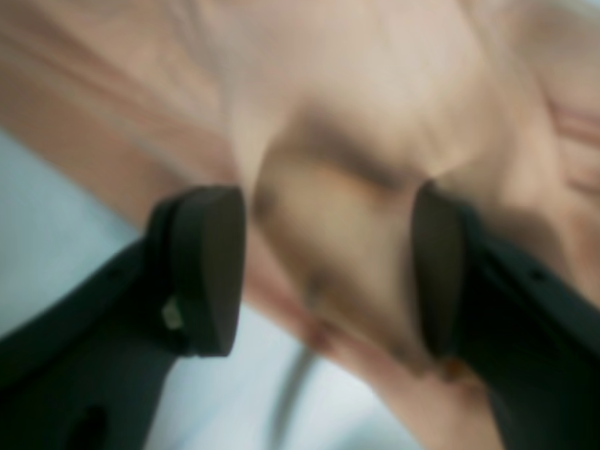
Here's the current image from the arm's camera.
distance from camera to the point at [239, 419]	19.5 cm
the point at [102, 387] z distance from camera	7.0 cm
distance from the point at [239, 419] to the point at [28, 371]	15.7 cm
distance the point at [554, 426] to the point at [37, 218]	28.0 cm
